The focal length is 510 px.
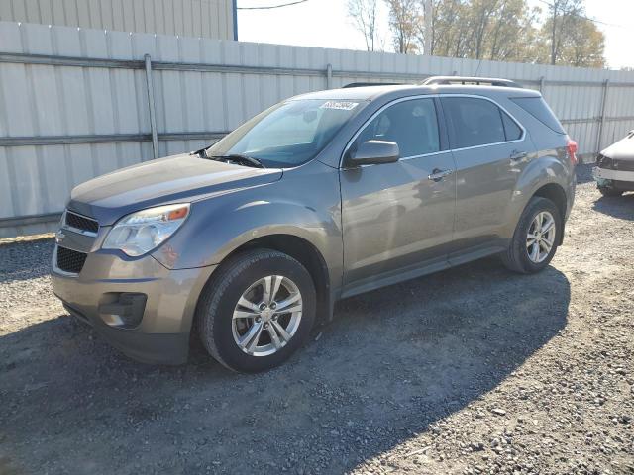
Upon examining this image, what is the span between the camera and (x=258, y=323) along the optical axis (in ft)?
10.7

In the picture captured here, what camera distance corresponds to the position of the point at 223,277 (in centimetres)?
306

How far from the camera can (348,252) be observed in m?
3.62

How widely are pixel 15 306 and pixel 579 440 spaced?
14.6ft

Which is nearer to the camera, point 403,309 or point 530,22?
point 403,309

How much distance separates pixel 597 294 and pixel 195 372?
3.68 meters

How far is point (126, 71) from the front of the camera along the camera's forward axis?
6.90 meters

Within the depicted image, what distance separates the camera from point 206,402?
305 cm

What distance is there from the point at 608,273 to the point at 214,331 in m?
4.25

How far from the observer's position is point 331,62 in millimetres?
8844

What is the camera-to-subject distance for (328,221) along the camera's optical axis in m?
3.47

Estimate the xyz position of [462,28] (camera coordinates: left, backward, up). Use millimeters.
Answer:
(-12973, -45250, 18729)

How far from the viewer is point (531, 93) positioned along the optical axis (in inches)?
203

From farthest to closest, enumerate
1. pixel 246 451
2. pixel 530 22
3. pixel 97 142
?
pixel 530 22, pixel 97 142, pixel 246 451

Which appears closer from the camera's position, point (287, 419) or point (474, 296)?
point (287, 419)

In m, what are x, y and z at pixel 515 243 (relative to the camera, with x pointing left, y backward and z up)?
(-1.95, -4.96, -0.06)

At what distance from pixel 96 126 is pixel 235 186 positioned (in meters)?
4.53

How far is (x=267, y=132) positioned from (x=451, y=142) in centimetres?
155

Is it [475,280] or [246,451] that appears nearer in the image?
[246,451]

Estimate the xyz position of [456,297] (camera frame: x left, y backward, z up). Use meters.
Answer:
(-1.28, -4.66, -0.55)

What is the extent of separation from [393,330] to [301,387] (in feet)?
3.58

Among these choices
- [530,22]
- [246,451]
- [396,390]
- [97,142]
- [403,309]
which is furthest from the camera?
[530,22]

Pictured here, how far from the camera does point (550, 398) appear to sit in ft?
9.96
